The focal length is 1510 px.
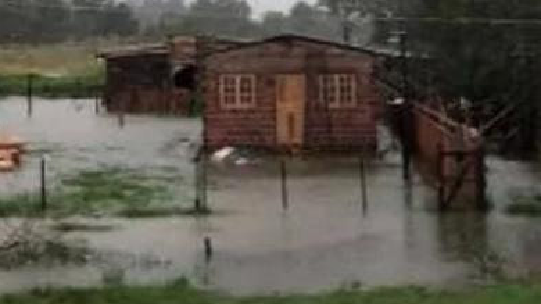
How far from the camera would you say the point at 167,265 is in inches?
928

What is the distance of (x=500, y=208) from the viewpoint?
1260 inches

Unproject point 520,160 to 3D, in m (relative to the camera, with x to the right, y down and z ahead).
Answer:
(7.25, 0.25, 44.41)

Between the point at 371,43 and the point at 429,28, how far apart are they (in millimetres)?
28599

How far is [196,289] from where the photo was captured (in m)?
19.7

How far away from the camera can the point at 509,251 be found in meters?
25.8

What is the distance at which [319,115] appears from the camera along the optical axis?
4758 cm

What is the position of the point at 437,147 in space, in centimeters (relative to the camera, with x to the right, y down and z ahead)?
(395, -9, 3609)

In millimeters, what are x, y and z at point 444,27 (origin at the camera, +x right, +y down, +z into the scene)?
(5447, -3907, 48054)

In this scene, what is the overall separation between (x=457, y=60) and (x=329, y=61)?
3.94 meters

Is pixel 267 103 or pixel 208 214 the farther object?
pixel 267 103

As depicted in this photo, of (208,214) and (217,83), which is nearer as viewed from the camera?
(208,214)

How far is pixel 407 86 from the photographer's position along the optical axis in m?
46.8

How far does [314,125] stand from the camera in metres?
47.5

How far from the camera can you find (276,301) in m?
16.8

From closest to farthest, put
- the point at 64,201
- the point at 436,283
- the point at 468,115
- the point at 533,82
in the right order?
1. the point at 436,283
2. the point at 64,201
3. the point at 533,82
4. the point at 468,115

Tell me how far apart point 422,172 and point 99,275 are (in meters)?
19.1

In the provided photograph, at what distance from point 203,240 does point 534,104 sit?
18.2 metres

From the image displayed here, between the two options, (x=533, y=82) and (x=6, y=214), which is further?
(x=533, y=82)

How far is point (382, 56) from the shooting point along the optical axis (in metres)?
57.6

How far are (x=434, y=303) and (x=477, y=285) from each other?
4.50 m

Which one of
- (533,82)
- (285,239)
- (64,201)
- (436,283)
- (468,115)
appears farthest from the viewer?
(468,115)

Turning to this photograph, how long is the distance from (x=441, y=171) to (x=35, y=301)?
17.9 meters
